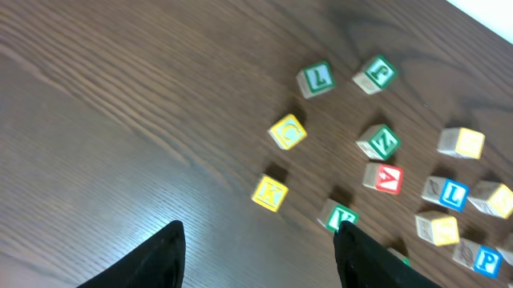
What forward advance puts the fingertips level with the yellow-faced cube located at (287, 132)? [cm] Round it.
19 cm more.
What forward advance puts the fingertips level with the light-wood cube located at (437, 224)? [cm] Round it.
16 cm more.
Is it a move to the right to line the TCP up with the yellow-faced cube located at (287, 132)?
Yep.
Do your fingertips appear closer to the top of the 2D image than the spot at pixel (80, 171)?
Nope.
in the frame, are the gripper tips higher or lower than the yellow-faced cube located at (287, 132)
In the frame, the gripper tips appear lower than the yellow-faced cube located at (287, 132).
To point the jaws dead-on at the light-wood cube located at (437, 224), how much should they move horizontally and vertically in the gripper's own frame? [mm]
In the tool frame, pointing the fingers straight at the light-wood cube located at (437, 224) calls for a shift of 207 mm right and 142 mm down.
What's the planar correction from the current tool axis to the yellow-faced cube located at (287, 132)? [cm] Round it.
It's 3 cm right and 4 cm down in the gripper's frame.
